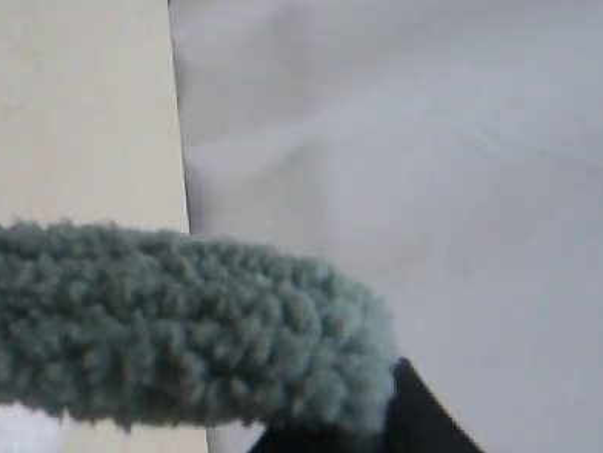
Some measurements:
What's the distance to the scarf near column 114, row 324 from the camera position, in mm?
around 93 mm

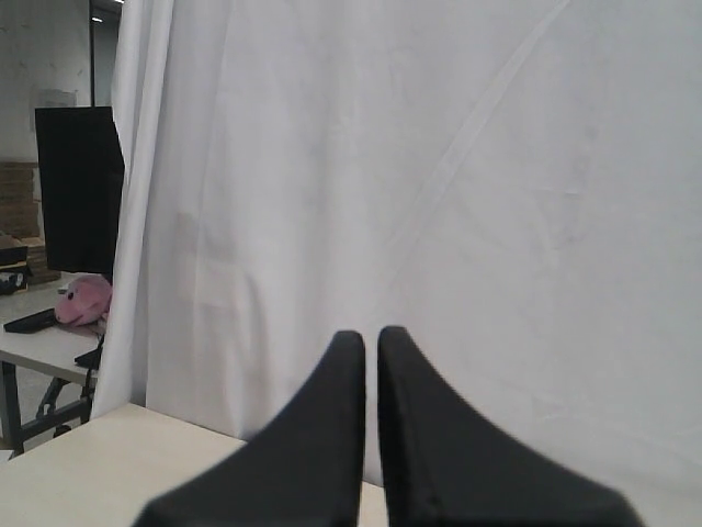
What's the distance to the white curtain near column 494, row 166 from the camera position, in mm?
around 671 mm

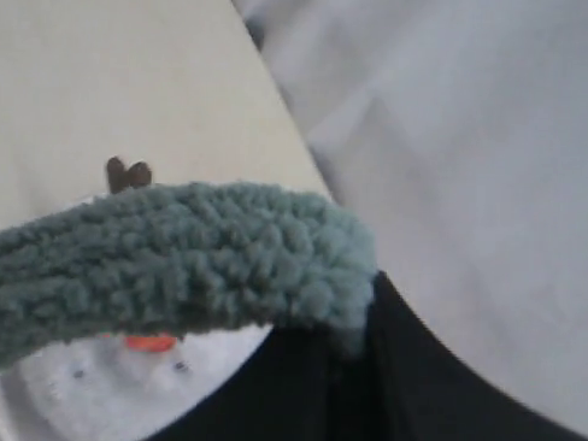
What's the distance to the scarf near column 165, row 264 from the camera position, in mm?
around 93 mm

